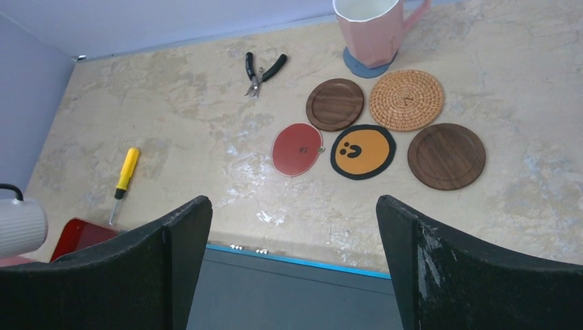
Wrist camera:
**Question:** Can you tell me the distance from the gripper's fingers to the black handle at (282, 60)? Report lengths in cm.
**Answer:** about 41.7 centimetres

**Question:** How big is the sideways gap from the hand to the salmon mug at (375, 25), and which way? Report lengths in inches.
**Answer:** right by 3.8 inches

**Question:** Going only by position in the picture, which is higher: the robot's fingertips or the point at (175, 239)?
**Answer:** the robot's fingertips

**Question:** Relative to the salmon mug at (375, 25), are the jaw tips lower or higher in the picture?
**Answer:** lower

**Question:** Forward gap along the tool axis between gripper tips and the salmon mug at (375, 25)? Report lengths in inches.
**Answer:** about 10.9 inches

